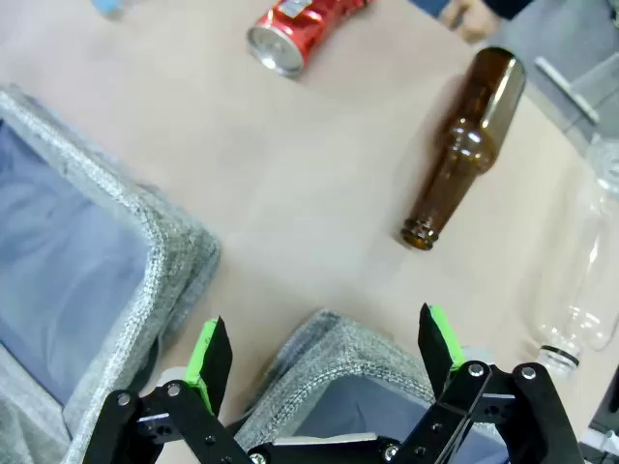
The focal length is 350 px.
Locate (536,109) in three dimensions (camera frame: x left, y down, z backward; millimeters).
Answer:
(-210, -120, -253)

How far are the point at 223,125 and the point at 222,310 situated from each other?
0.143 m

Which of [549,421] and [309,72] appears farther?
[309,72]

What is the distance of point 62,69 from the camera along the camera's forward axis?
281mm

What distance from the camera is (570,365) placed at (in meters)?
0.227

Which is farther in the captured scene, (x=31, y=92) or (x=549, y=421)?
(x=31, y=92)

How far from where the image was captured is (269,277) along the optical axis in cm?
24.6

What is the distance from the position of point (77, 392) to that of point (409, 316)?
27.2 centimetres

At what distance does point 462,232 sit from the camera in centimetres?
24.7

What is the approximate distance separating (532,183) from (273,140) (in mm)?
216

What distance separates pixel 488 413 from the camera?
0.087m

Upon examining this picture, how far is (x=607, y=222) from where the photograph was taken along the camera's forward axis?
0.238m

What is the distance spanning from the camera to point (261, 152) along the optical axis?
0.851ft

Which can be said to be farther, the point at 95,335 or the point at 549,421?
the point at 95,335

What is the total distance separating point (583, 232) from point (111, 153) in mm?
416

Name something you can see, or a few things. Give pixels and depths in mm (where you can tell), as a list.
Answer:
- CAN basket (338, 372)
- red can (296, 35): 242 mm

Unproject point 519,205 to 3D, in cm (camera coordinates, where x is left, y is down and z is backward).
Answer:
(-17.5, -3.0, -24.7)

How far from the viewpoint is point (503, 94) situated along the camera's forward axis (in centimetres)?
23.1
